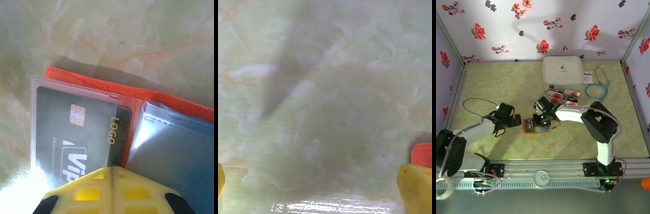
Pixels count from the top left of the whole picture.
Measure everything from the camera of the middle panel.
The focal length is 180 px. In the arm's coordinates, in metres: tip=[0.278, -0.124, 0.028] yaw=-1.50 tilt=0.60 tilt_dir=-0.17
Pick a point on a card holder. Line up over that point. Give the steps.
Card holder: pixel (430, 155)
Going straight down, the gripper lands at: (306, 154)
Error right in the picture ≈ 0.081 m
Error up in the picture ≈ 0.000 m
Picture right, in the arm's axes = (cos(yaw), sin(yaw)) = (cos(-1.50), sin(-1.50)) = (0.071, -0.997)
Picture up, in the arm's axes = (-sin(yaw), cos(yaw)) = (0.997, 0.071)
Move = error right · picture right + error up · picture up = 0.081 · (0.071, -0.997) + 0.000 · (0.997, 0.071) = (0.006, -0.081) m
Goal = tip + move = (0.278, -0.124) + (0.006, -0.081) = (0.284, -0.205) m
Length of the move = √(0.006² + (-0.081)²) = 0.081 m
Lined up before moving (within 0.02 m)? 0.081 ≥ 0.02, so no
